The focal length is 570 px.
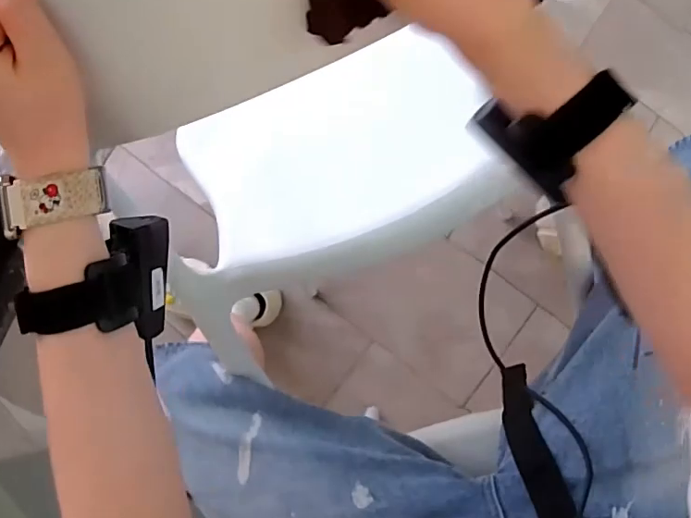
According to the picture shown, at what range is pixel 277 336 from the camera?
1058mm

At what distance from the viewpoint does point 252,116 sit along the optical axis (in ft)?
2.167

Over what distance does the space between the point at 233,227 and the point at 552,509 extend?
0.388 meters

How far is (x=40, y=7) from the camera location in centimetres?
19.7

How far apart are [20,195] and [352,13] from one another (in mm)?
178

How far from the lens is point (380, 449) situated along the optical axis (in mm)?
506

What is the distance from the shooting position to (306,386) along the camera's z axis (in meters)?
1.026

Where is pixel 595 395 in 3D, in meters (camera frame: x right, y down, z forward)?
(0.217, 0.115, 0.448)

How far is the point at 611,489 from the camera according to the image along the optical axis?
40.2 cm

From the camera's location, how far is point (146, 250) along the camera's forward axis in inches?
12.25

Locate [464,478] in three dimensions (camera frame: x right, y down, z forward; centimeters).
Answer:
(10.8, 19.6, 47.7)

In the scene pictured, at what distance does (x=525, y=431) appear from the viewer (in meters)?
0.470

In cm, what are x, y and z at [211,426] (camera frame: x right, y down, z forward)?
(-12.9, 15.9, 51.8)

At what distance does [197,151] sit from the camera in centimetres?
64.5
